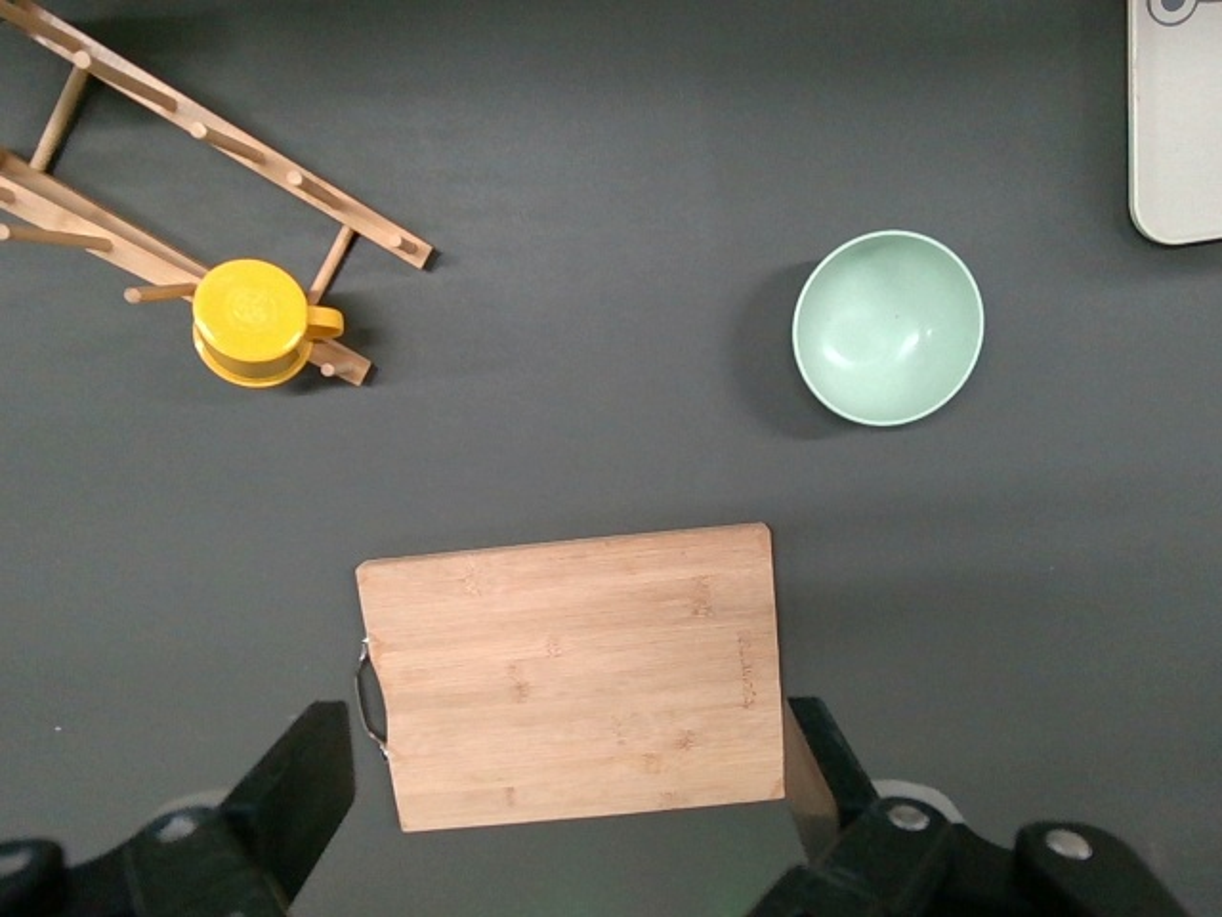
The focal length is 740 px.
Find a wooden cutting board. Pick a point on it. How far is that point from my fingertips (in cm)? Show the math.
Where the fingertips would meet: at (570, 746), depth ≈ 16.4 cm
Wooden cutting board: at (569, 679), depth ≈ 60.4 cm
Forward = object depth − fingertip depth = 60.4 − 16.4 = 44.0 cm
Right of the fingertips ≈ -2.8 cm
Down from the fingertips ≈ 11.1 cm
Total distance = √(forward² + right² + down²) = √(44.0² + (-2.8)² + 11.1²) = 45.5 cm
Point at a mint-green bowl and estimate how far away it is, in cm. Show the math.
Pixel: (888, 319)
Edges: (887, 232), (887, 425)
Size in the image = 425 − 232 = 193 px
True size ≈ 13.7 cm
Depth = focal length × true size ÷ size in the image = 740 × 13.7 ÷ 193 = 52.5 cm
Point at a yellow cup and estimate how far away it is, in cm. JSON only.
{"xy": [256, 329], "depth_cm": 46.4}
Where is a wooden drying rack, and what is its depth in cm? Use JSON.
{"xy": [62, 218], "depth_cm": 49.1}
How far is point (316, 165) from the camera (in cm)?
55.1
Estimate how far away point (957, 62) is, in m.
0.54
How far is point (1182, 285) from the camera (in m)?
0.57
